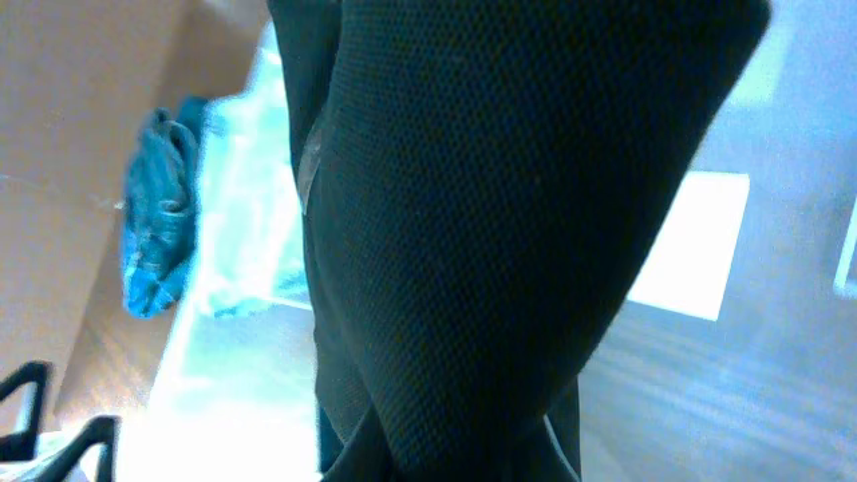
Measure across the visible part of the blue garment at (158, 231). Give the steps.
Actual size ≈ 27.7 cm
Endpoints: (151, 316), (168, 113)
Size in pixels = √((168 - 151)² + (316 - 113)²) = 204 px
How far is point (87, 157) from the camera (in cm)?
72.9
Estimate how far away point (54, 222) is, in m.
0.714
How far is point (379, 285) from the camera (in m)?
0.071
